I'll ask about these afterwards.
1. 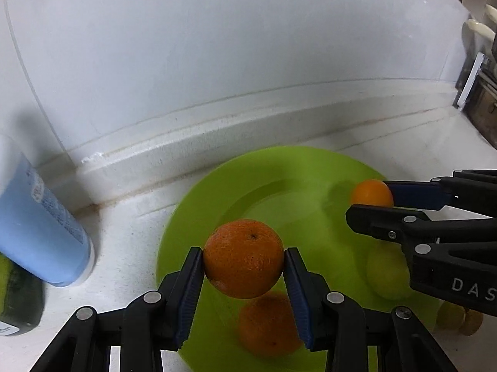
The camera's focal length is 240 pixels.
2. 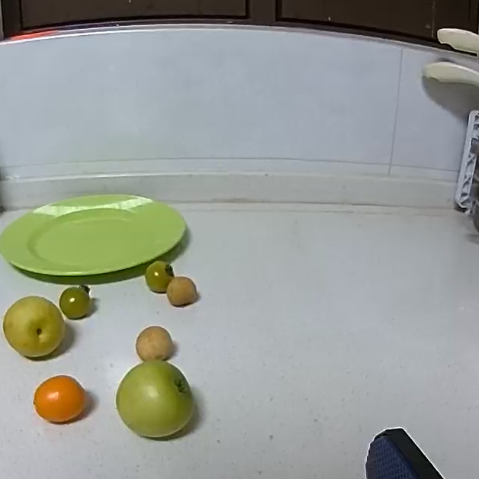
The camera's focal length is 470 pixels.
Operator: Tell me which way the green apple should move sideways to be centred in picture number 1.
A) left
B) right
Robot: A) left
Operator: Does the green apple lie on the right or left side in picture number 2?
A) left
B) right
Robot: A) left
